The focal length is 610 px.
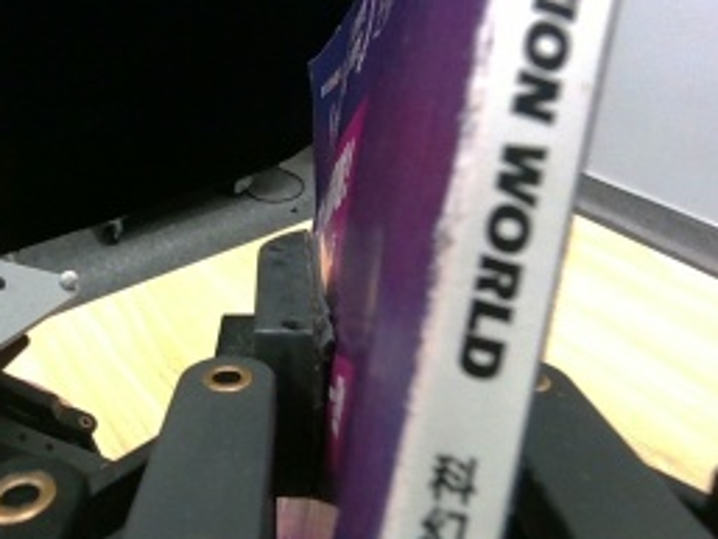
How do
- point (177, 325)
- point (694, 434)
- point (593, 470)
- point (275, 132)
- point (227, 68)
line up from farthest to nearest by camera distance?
point (275, 132) > point (227, 68) > point (177, 325) > point (694, 434) > point (593, 470)

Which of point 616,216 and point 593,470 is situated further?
point 616,216

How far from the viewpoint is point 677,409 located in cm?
35.3

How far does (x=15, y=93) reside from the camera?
3.675ft

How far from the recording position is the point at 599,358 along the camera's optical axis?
0.38 metres

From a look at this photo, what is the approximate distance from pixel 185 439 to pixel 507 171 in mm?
41

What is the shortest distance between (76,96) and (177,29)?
0.26m

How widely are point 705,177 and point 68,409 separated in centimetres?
158.8

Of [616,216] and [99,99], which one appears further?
[616,216]

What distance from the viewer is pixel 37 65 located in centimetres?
111.9

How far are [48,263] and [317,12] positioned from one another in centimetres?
93.3

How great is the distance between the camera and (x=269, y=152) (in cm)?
160.7

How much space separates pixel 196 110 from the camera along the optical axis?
1400mm

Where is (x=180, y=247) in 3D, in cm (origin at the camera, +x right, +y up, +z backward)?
(-47.1, 5.9, -155.1)

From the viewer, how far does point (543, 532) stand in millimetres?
58

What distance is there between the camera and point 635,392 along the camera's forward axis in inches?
14.28

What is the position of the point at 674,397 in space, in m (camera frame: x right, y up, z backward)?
(0.173, -0.070, -0.360)

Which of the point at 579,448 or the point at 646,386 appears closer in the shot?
the point at 579,448

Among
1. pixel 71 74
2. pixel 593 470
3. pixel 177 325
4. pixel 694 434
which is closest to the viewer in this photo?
pixel 593 470

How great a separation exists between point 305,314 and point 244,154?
5.025 feet

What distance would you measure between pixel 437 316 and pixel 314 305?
0.04 metres

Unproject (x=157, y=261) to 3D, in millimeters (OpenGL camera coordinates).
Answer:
(-515, 21, -1503)

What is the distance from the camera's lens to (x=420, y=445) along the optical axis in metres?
0.04
